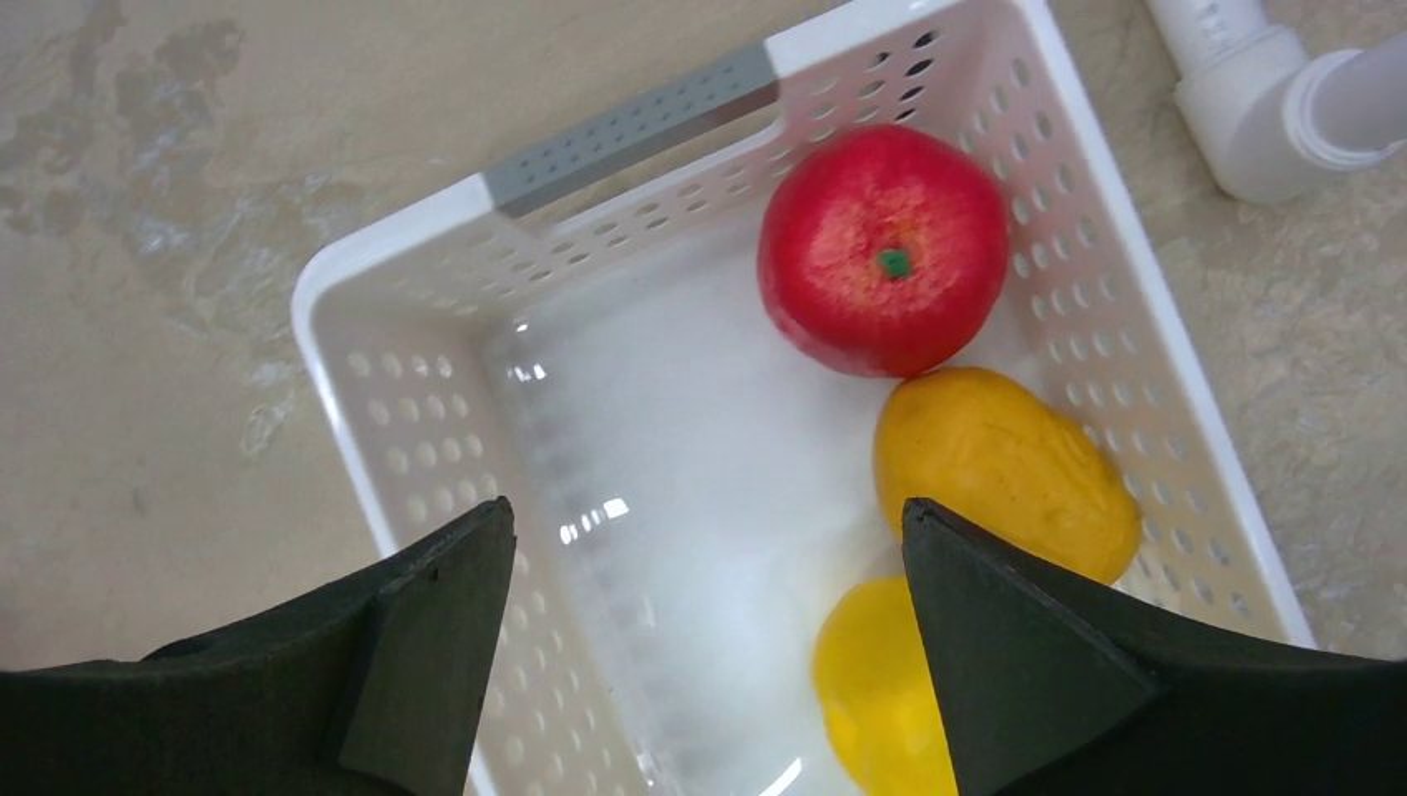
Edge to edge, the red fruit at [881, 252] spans 6.7 centimeters.
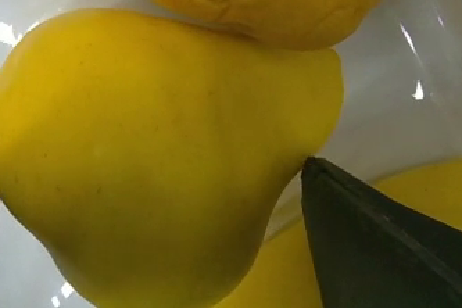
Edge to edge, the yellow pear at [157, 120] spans 6.6 centimeters.
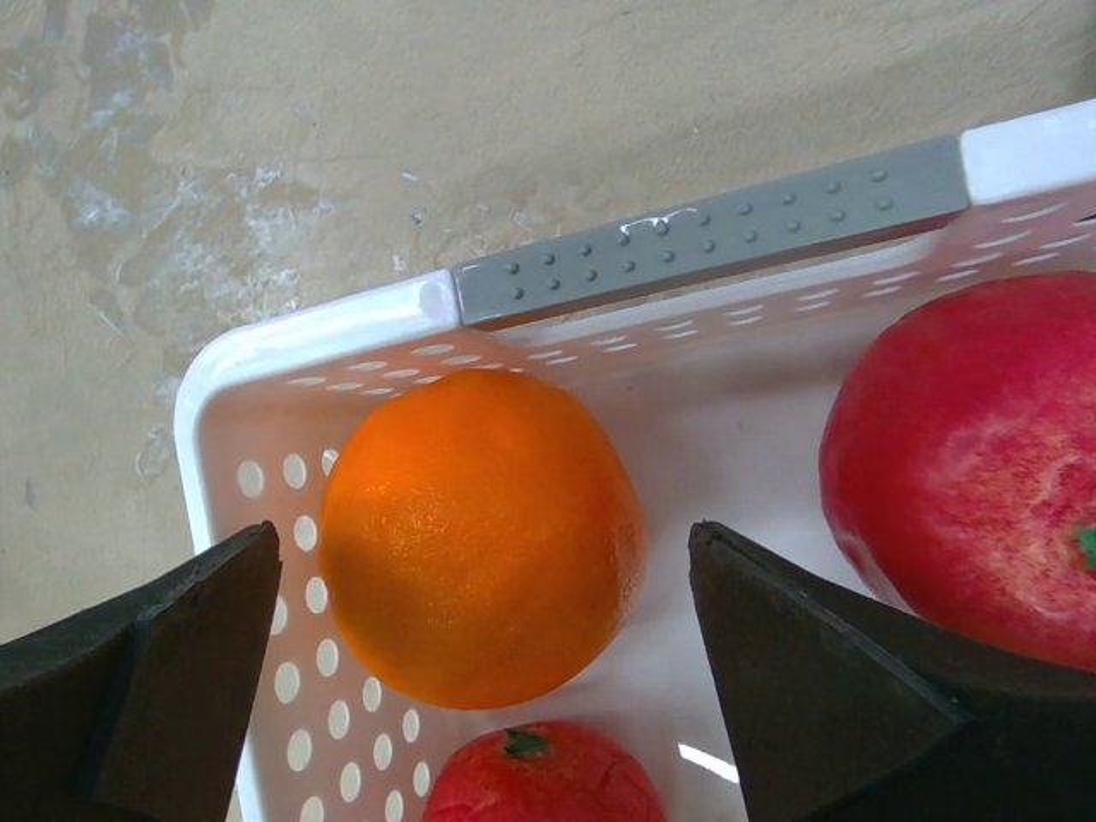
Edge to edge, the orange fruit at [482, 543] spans 6.8 centimeters.
